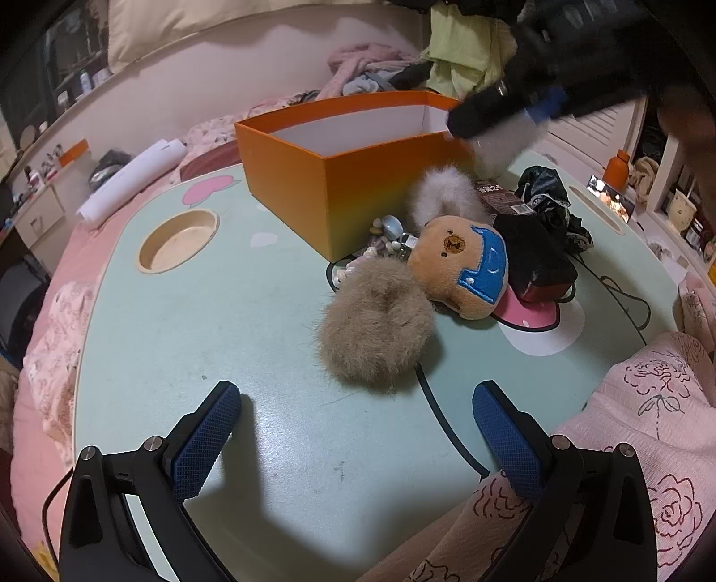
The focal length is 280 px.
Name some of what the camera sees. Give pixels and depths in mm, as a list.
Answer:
- tan fur ball (376, 322): 101 mm
- black cloth (550, 201): 162 mm
- pale fur ball (443, 197): 145 mm
- bear plush (465, 268): 121 mm
- black pouch (537, 259): 131 mm

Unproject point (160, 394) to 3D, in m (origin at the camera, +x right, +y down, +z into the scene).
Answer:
(-0.100, 0.046, 0.106)

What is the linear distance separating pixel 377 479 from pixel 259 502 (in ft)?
0.157

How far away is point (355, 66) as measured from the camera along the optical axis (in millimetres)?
796

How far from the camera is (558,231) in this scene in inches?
6.34

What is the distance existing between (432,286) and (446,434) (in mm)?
68

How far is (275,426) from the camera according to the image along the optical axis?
0.336 feet

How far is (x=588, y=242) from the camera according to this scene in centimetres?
16.4

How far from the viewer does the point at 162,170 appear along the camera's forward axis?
739 mm

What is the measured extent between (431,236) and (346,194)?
0.047 metres

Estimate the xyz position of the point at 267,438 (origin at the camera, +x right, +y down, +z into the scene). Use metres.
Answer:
(-0.038, 0.056, 0.099)

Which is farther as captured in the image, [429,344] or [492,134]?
[429,344]

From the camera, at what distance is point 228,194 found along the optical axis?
21.9 centimetres

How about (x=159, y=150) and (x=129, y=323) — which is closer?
(x=129, y=323)

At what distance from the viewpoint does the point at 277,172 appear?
0.152 meters

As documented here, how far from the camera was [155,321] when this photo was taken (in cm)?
13.3

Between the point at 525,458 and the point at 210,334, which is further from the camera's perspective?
the point at 210,334

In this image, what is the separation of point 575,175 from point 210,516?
1137mm
